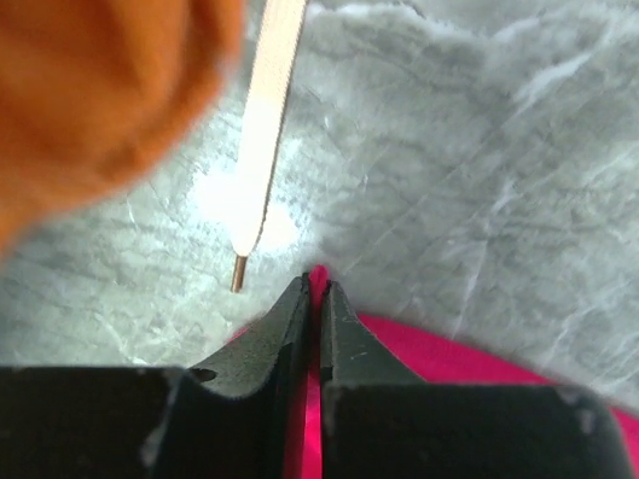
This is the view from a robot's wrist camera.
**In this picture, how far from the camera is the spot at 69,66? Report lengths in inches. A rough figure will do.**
approximately 5in

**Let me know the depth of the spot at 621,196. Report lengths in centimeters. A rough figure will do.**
approximately 13cm

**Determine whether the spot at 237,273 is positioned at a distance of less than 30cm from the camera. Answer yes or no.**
yes

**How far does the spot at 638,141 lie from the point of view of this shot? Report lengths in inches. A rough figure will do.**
approximately 5in

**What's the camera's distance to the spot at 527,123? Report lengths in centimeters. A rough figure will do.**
approximately 13cm

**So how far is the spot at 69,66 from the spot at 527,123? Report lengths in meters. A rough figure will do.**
approximately 0.13m

